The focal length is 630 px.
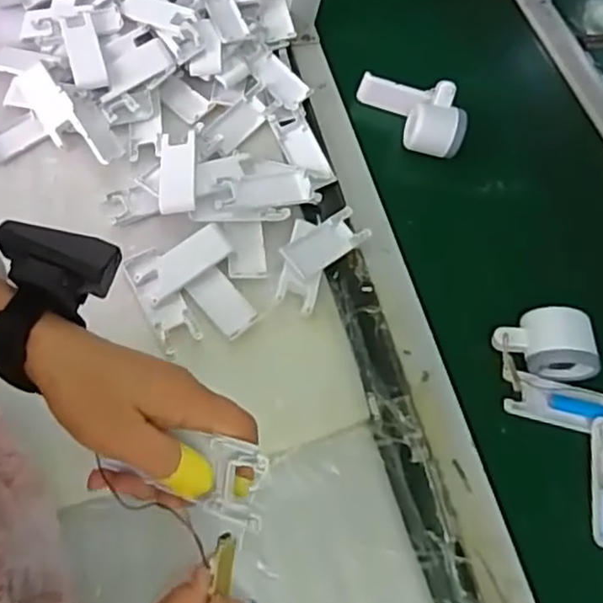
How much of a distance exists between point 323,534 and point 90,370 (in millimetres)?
321

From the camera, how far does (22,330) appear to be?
327 millimetres

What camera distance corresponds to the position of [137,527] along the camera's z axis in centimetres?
58.0

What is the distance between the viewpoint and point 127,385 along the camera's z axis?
0.33m

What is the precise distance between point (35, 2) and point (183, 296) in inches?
16.69

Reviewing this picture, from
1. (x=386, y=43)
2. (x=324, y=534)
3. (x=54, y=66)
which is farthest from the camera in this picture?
(x=386, y=43)

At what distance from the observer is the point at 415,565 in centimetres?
59.0

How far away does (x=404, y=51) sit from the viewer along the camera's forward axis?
847 millimetres

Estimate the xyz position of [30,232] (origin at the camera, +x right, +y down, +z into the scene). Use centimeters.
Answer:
(-15.8, -4.0, 34.4)

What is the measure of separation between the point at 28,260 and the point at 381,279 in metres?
0.41

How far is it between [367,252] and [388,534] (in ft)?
0.84

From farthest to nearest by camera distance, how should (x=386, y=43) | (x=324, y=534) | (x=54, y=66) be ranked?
(x=386, y=43) > (x=54, y=66) > (x=324, y=534)

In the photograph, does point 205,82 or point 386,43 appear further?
point 386,43

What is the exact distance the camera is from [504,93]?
85.5cm

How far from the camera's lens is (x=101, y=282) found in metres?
0.36

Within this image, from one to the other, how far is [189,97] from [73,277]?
0.43 m

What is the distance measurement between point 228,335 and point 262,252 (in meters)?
0.10

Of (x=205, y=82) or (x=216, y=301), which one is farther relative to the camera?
(x=205, y=82)

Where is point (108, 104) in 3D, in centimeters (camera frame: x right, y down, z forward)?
(-21.7, -22.0, 65.5)

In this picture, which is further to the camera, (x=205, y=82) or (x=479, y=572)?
(x=205, y=82)

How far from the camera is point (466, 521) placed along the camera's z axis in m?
0.62

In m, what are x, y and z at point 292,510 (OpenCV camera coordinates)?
(-0.016, 0.169, 0.590)

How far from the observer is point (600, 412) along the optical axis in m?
0.67
